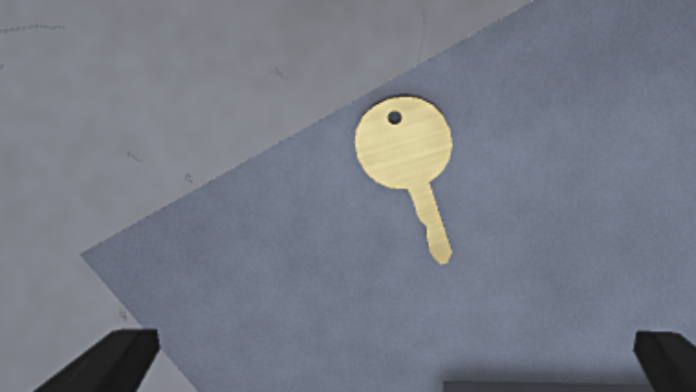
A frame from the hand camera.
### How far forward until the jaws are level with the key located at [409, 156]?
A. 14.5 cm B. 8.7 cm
B. 8.7 cm

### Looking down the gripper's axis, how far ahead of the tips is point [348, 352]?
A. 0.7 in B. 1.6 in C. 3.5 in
C. 3.5 in

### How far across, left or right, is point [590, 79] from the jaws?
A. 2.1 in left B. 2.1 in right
B. 2.1 in right

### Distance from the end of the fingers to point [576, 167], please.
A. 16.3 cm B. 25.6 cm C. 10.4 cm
C. 10.4 cm

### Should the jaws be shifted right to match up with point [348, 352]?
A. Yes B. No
B. No

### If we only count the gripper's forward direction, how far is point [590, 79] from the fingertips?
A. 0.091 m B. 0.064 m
A. 0.091 m

